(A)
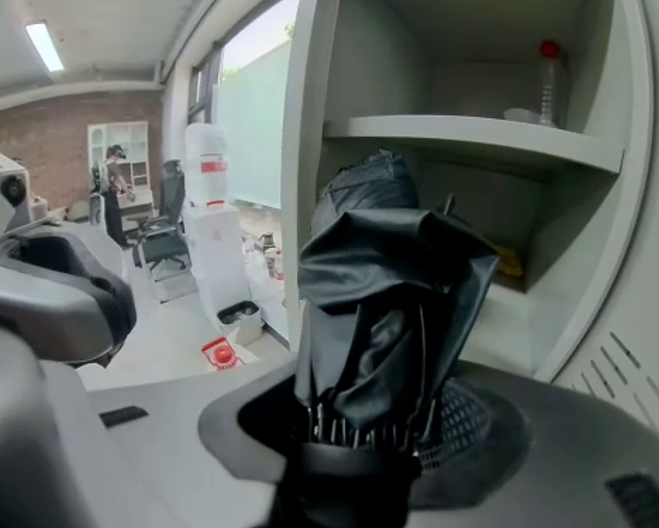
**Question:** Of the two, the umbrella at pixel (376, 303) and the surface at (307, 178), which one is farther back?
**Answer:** the surface at (307, 178)

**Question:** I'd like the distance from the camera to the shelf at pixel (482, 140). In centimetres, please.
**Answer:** about 12.0 cm

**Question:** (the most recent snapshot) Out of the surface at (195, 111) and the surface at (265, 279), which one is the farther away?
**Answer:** the surface at (195, 111)

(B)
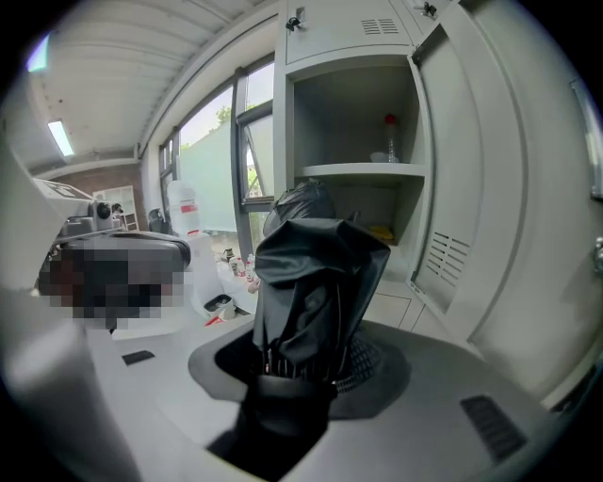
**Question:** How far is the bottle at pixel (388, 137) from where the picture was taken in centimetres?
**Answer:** about 38.0 cm

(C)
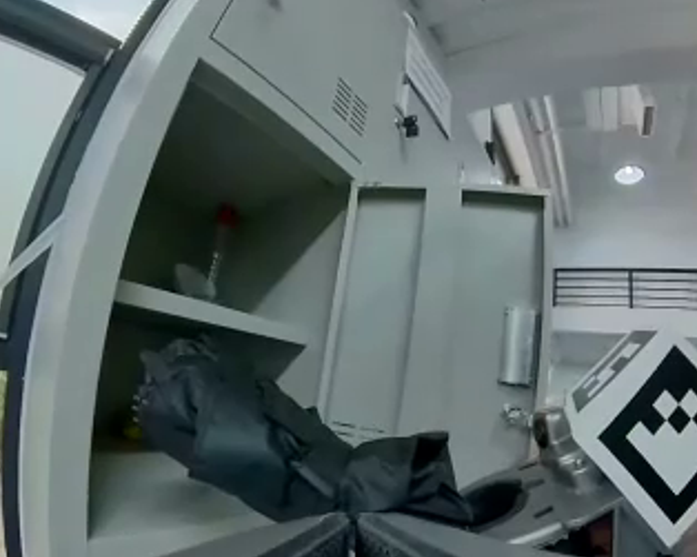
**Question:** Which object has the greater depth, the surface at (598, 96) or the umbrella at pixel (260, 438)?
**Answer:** the surface at (598, 96)

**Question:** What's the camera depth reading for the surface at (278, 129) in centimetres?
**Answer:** about 37.7 cm

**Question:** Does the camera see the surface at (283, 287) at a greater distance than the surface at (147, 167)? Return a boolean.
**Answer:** true

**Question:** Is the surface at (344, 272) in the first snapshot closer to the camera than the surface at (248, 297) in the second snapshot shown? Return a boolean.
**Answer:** true

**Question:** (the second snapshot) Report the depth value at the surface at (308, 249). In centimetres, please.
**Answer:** about 7.2 cm

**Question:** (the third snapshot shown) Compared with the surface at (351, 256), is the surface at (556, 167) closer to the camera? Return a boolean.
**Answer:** false

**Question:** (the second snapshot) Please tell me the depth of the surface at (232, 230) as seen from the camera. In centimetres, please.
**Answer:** about 153.1 cm

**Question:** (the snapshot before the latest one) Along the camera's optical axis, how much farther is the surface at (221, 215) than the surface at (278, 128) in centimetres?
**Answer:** about 131.3 cm

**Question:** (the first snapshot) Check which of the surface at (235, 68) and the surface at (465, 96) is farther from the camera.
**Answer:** the surface at (235, 68)

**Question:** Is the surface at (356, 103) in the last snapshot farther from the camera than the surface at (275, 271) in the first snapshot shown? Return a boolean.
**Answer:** false

